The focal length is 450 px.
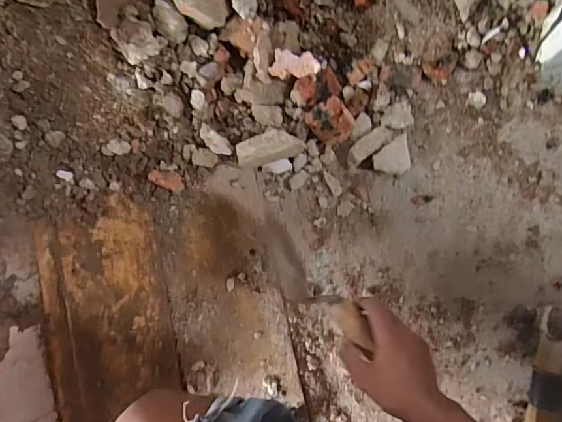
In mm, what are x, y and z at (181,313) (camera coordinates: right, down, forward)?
(-136, 139, 614)

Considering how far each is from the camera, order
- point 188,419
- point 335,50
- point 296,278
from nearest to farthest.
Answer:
1. point 188,419
2. point 296,278
3. point 335,50

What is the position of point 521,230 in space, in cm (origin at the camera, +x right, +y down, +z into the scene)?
(31.0, 2.5, 58.3)

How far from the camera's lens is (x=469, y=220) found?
596mm

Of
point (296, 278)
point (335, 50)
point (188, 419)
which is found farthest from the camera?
point (335, 50)

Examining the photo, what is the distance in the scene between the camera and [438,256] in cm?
59.6

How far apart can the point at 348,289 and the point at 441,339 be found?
0.441ft

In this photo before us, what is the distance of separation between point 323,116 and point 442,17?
21.0cm

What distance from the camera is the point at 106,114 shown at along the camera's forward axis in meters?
0.59

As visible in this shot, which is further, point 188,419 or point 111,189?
point 111,189

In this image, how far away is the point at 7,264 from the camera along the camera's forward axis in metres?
0.64

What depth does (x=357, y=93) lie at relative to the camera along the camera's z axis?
24.00 inches

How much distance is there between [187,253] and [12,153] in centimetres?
26.6

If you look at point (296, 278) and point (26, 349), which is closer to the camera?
point (296, 278)

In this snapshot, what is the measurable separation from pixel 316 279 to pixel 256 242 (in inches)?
3.78

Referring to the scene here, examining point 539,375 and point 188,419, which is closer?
point 188,419

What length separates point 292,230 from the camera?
2.055 feet

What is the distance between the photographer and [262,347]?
1.968 feet

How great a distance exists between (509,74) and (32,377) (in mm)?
752

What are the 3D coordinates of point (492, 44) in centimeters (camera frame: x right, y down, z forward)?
(27.7, -21.7, 59.3)

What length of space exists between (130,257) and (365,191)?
0.34 m

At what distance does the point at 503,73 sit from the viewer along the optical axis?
600 millimetres

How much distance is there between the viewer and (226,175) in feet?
2.03
